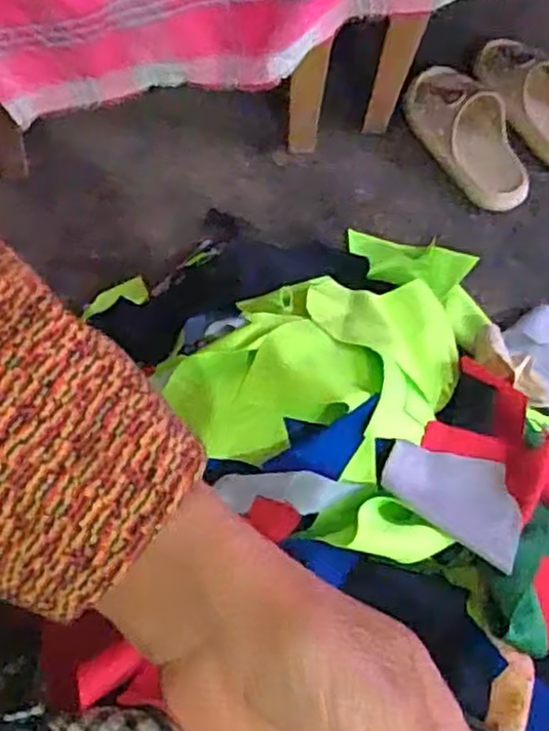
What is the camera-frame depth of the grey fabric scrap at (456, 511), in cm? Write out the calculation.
Edges: (393, 445), (521, 531)
Physical span across the view: about 13.0 cm
Span in the image = sqrt((521 - 393)^2 + (531 - 445)^2) = 154 px
Focal length: about 760 px
Distance from the camera = focal length * physical span / span in the image = 760 * 13.0 / 154 = 64.2 cm
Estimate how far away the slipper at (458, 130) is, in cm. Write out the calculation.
Edges: (420, 72), (525, 200)
Physical span across the view: about 20.6 cm
Span in the image = sqrt((525 - 420)^2 + (200 - 72)^2) = 166 px
Distance from the camera = focal length * physical span / span in the image = 760 * 20.6 / 166 = 94.3 cm
